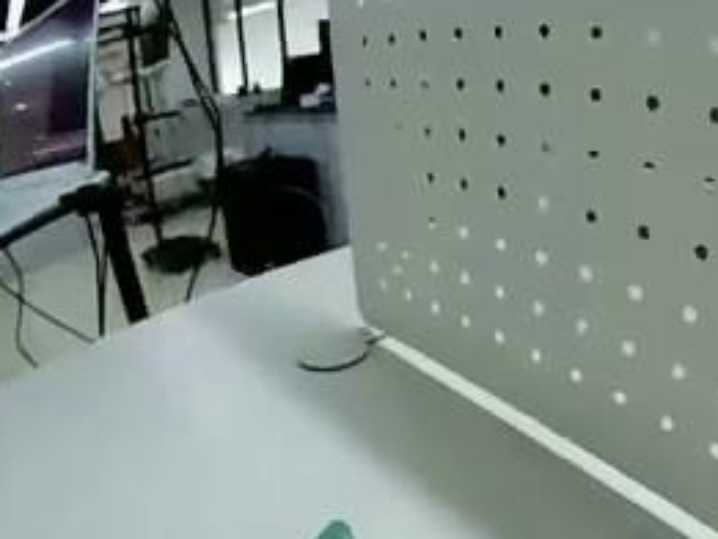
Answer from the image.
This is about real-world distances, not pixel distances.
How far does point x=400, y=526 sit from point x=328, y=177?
~235.3 cm
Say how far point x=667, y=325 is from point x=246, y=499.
~21.2 cm
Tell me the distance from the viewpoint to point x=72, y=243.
~381.6 cm
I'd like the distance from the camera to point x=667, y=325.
~20.7 cm
